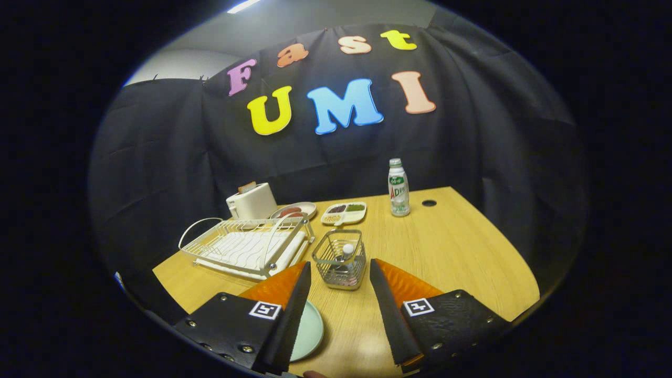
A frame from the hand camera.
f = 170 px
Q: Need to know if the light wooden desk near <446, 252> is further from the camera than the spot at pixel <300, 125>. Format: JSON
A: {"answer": false}
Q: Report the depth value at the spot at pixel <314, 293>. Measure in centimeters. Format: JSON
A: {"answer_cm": 26.7}
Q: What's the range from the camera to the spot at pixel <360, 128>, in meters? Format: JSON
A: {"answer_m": 0.743}
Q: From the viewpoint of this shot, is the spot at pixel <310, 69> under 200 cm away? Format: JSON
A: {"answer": true}
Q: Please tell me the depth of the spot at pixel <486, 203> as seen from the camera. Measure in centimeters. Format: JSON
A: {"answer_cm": 59.2}
